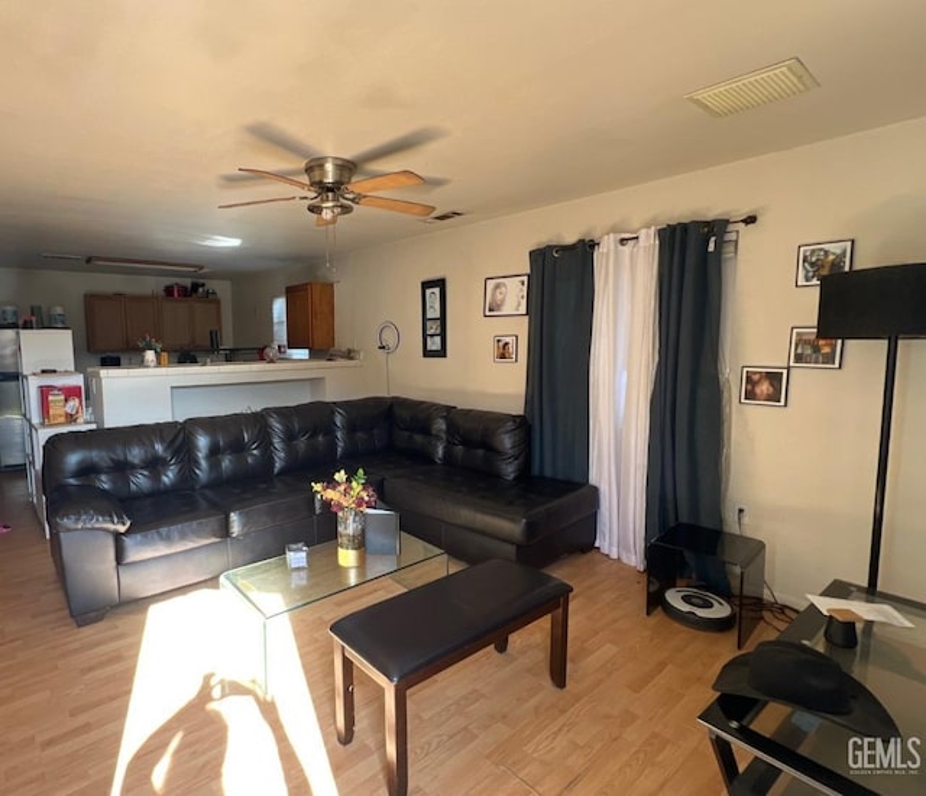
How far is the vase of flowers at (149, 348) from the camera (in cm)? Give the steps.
Edge pixels: (147, 332), (155, 366)
Actual size ≈ 30.8 cm
Size in pixels = √((155 − 147)² + (366 − 332)²) = 35 px
Focal length ≈ 520 px
Depth = focal length × actual size / size in pixels = 520 × 30.8 / 35 = 457.6 cm
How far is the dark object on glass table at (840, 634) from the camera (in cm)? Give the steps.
Edge pixels: (823, 632), (857, 632)
Actual size ≈ 12.1 cm
Size in pixels = 857 − 823 = 34 px
Depth = focal length × actual size / size in pixels = 520 × 12.1 / 34 = 185.1 cm
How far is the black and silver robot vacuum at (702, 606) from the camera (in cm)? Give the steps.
Edge pixels: (662, 596), (734, 623)
Actual size ≈ 40.4 cm
Size in pixels = √((734 − 662)² + (623 − 596)²) = 77 px
Depth = focal length × actual size / size in pixels = 520 × 40.4 / 77 = 272.8 cm
